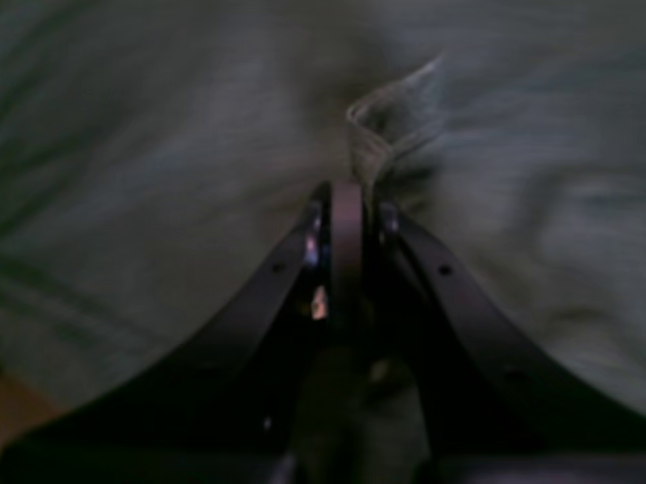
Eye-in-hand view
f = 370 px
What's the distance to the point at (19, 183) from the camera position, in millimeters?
224 millimeters, roughly.
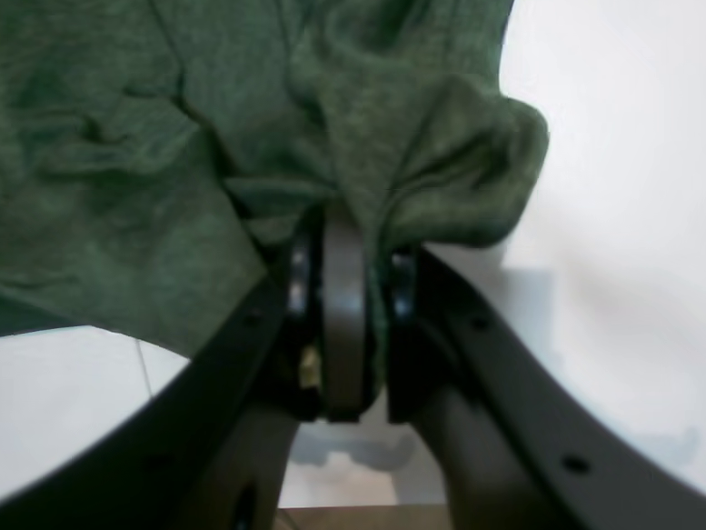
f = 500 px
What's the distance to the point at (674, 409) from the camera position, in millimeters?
186 millimeters, roughly.
